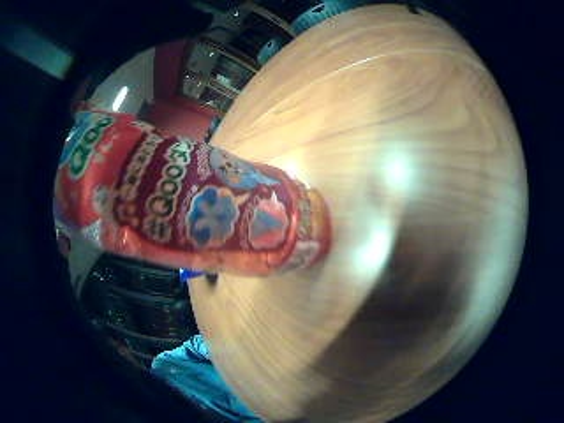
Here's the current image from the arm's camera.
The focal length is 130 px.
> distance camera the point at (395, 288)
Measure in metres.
0.062 metres.
